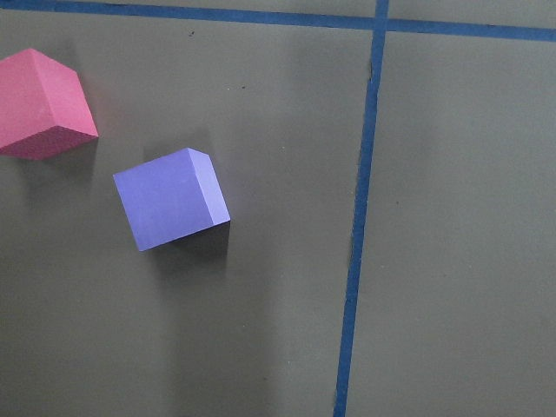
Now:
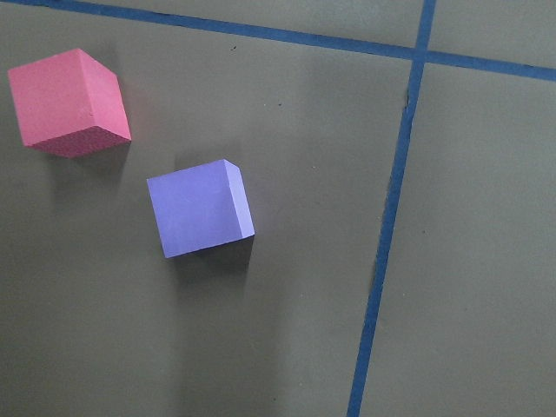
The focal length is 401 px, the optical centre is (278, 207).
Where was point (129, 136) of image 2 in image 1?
[95, 133]
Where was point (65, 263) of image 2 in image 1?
[46, 265]
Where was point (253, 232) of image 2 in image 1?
[228, 218]
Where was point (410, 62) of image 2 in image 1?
[371, 32]
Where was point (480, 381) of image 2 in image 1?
[463, 344]
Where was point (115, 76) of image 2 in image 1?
[74, 72]
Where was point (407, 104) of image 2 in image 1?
[371, 76]
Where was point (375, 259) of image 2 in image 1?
[352, 233]
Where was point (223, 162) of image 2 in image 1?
[187, 150]
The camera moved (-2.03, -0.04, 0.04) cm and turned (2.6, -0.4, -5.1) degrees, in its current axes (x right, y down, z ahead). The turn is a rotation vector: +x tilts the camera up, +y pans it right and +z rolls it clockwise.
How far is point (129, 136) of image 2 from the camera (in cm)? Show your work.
Match in image 1: (95, 133)
Lens distortion: small
With the camera's turn undone = (95, 133) rotated by (-2.6, 0.4, 5.1) degrees = (106, 136)
Disparity in x = 106 - 129 = -23 px
Pixels from centre = 106 - 278 = -172 px
Depth = (focal length × move right - pixels from centre × move ahead) / disparity = (401 × (-2.03) - (-172) × 0.04) / (-23) = (-814.03 - (-6.88)) / (-23) = -807.15 / (-23) = 35.1 cm
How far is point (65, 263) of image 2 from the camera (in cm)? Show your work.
Match in image 1: (46, 265)
Lens distortion: small
With the camera's turn undone = (46, 265) rotated by (-2.6, 0.4, 5.1) degrees = (43, 263)
Disparity in x = 43 - 65 = -22 px
Pixels from centre = 43 - 278 = -235 px
Depth = (focal length × move right - pixels from centre × move ahead) / disparity = (401 × (-2.03) - (-235) × 0.04) / (-22) = (-814.03 - (-9.4)) / (-22) = -804.63 / (-22) = 36.6 cm
